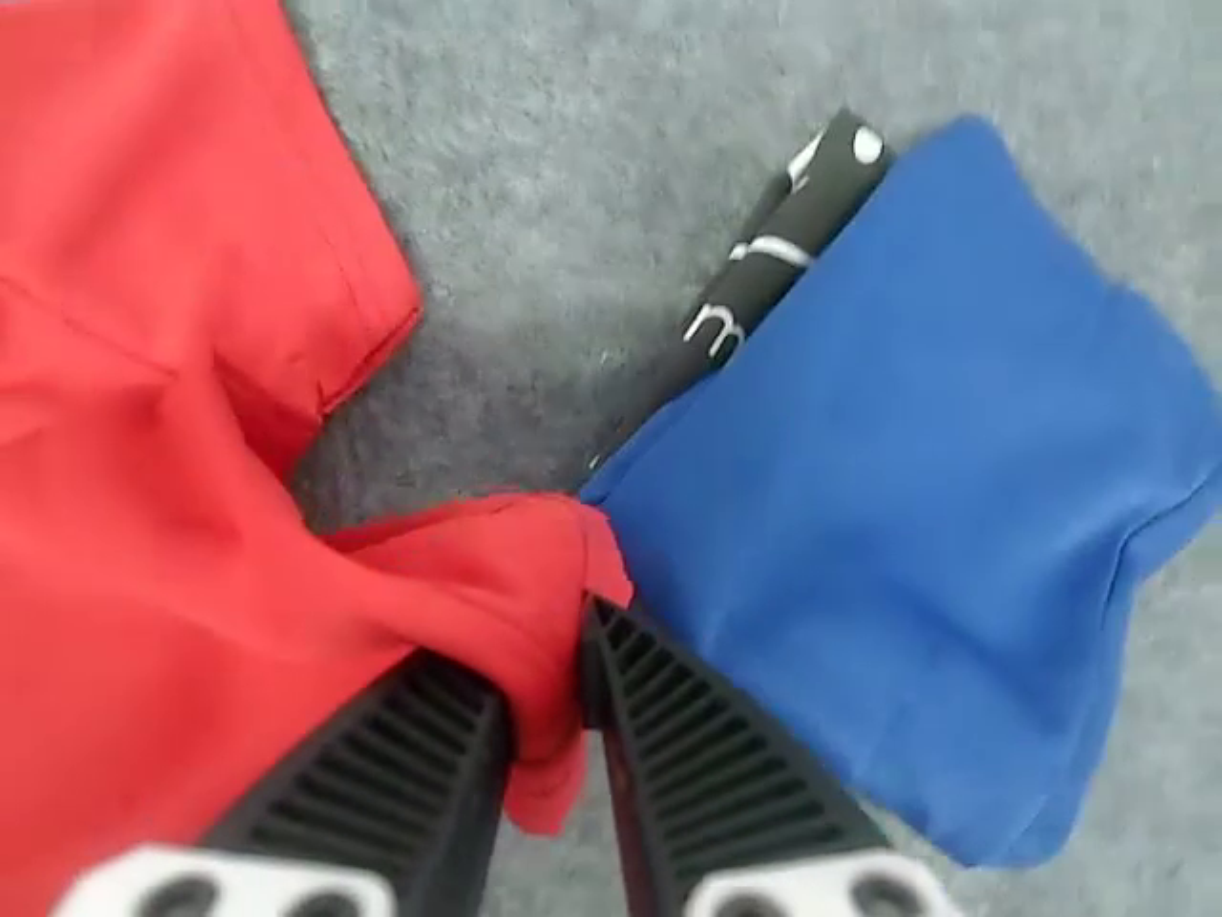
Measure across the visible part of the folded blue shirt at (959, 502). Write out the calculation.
Real span ≈ 13.3 cm
Opposite edges: (767, 318), (1121, 656)
Span in the image = sqrt((1121 - 767)^2 + (656 - 318)^2) = 489 px
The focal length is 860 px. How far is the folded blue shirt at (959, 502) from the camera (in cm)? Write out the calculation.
Depth = focal length * real span / span in the image = 860 * 13.3 / 489 = 23.4 cm
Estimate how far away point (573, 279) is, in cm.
24.5
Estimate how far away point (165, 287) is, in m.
0.189
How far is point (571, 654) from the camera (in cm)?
12.7
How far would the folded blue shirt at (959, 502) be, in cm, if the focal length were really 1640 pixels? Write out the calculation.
Depth = focal length * real span / span in the image = 1640 * 13.3 / 489 = 44.6 cm
